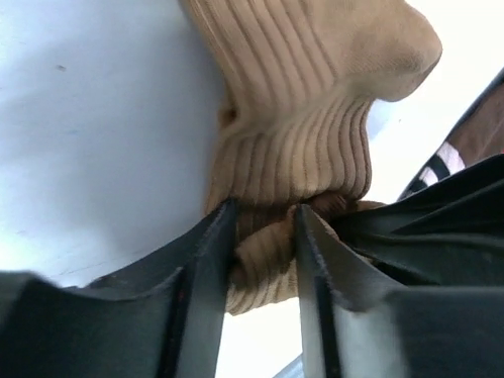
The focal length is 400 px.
Tell me the gap between the fingertips and the tan sock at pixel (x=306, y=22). 6.9 centimeters
